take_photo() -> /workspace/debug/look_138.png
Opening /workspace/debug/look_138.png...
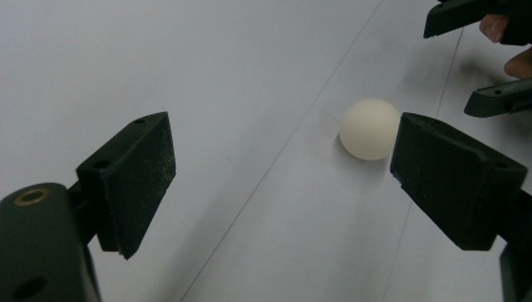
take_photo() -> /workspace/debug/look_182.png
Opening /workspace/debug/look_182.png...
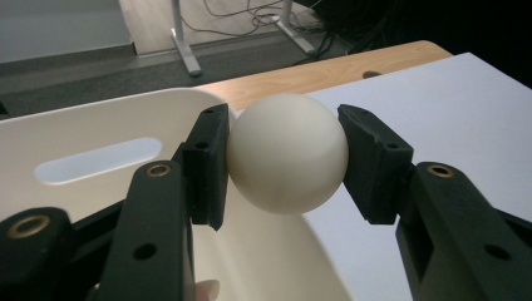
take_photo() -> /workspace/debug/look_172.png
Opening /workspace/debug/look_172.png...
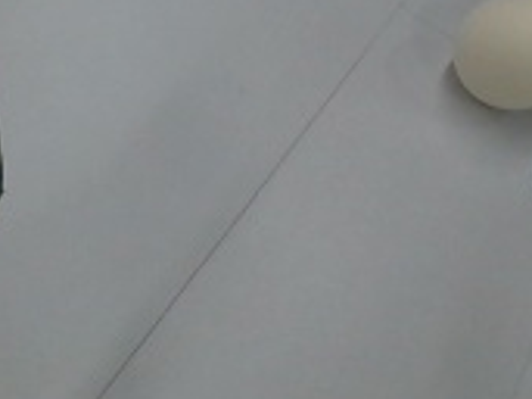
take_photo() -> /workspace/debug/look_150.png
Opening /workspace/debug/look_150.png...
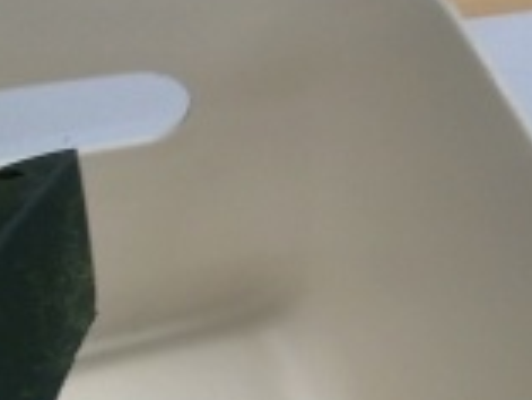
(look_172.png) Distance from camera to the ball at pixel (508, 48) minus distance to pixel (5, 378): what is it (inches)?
1.9 in
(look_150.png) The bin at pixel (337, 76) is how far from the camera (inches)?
7.1 in
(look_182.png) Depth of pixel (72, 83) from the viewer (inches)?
55.1 in
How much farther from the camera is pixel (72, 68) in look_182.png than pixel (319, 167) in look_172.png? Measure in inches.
49.6 in
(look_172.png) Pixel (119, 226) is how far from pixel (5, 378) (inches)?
2.0 in
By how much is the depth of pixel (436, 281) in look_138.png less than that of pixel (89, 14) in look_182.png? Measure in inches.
50.5 in
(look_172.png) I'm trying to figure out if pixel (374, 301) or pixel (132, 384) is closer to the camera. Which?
Pixel (132, 384)
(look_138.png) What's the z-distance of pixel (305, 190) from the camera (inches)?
6.7 in
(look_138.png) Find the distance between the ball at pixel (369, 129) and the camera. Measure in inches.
6.4 in
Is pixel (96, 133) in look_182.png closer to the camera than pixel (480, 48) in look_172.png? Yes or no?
Yes
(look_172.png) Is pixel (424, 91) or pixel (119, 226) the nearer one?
Pixel (119, 226)
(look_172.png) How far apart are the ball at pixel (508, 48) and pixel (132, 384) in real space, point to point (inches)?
6.0 in
